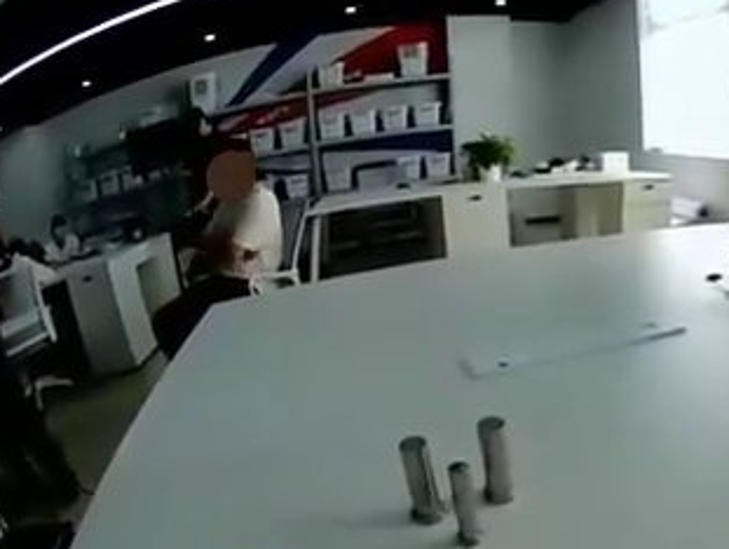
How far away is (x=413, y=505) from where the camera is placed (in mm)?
330

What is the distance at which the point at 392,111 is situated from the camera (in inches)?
209.40

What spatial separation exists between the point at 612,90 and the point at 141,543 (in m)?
5.137

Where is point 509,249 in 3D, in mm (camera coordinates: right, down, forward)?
(335, -60, 1120)

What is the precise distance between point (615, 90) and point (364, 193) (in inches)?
105.34

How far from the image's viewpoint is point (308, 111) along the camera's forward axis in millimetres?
5317

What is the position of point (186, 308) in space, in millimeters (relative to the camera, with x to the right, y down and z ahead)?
(-824, 122, 2167)

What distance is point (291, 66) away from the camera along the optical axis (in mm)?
5504

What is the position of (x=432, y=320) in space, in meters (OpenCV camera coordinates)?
(0.103, 0.069, 0.746)

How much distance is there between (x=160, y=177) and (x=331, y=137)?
201.1 cm

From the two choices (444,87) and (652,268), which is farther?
(444,87)

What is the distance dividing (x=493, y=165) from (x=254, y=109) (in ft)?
10.458

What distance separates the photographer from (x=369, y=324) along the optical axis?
778 millimetres

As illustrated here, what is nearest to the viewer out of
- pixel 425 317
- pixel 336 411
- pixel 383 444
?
pixel 383 444

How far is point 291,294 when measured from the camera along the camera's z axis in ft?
3.483

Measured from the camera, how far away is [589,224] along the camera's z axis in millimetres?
3593

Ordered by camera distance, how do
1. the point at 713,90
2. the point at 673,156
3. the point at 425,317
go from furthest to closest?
the point at 673,156, the point at 713,90, the point at 425,317

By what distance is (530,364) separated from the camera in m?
0.533

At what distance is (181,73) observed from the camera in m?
5.308

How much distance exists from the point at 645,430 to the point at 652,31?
14.723 ft

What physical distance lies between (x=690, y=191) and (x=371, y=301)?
353.2cm

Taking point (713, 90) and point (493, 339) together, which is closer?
point (493, 339)
